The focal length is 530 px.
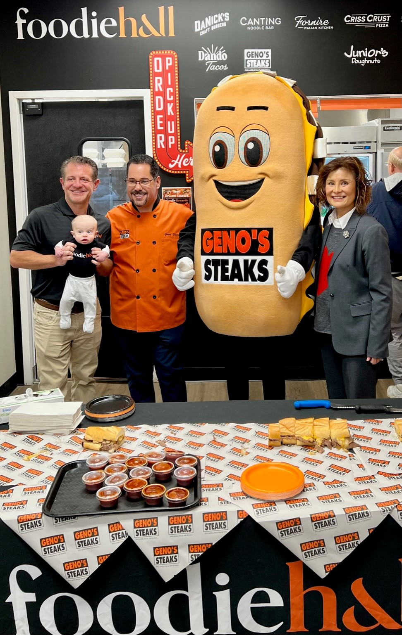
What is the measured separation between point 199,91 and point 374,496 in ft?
11.8

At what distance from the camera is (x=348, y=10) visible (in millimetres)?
3967

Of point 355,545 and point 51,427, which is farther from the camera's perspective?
point 51,427

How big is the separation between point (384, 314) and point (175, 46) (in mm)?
2943

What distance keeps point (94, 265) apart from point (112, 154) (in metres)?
1.89

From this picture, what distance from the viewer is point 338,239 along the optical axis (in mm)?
2256

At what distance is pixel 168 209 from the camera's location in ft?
9.10

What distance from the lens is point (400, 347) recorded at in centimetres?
386

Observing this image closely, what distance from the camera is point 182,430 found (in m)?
1.65

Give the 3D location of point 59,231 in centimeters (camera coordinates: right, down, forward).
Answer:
(-73, -44, 273)

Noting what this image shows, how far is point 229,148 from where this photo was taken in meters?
2.31

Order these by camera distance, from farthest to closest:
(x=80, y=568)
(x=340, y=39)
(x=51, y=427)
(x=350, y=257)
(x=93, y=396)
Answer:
(x=340, y=39) > (x=93, y=396) > (x=350, y=257) > (x=51, y=427) > (x=80, y=568)

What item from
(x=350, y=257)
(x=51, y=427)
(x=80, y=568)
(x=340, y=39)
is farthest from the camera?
(x=340, y=39)

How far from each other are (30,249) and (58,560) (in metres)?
1.87

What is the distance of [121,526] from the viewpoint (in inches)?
47.1

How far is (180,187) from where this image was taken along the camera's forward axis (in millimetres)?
4223

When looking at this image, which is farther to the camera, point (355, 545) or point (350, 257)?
point (350, 257)

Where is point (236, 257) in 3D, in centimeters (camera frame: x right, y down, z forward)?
(16, -27, 236)

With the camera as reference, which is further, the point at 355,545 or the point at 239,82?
the point at 239,82

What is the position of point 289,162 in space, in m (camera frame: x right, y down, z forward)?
(0.38, -0.67, 2.27)

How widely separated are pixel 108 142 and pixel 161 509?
12.0 feet

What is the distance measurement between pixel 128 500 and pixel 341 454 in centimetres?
61

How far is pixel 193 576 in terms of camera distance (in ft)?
3.95
